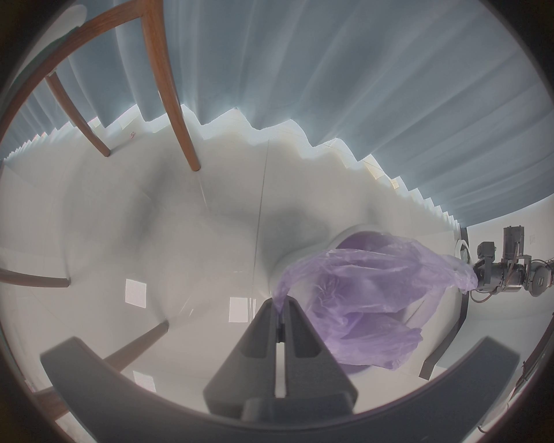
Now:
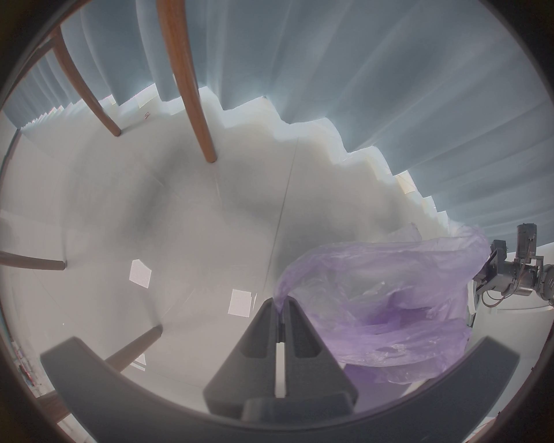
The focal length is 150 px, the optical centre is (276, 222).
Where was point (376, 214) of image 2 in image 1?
[347, 198]
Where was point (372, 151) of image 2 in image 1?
[336, 142]
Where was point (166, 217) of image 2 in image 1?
[161, 224]
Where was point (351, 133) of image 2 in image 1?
[313, 130]
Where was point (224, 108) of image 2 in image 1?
[202, 123]
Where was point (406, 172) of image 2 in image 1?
[370, 157]
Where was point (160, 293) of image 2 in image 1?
[163, 294]
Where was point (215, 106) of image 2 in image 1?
[194, 121]
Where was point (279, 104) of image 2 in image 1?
[249, 114]
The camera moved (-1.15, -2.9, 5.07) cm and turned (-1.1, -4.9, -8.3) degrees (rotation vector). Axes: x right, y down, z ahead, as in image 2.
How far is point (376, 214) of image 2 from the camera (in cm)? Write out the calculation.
In image 1: (347, 198)
Lens distortion: too large to triangulate
Estimated depth ≈ 41.3 cm
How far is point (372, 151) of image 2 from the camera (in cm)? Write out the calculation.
In image 1: (336, 142)
Lens distortion: too large to triangulate
Estimated depth ≈ 46.1 cm
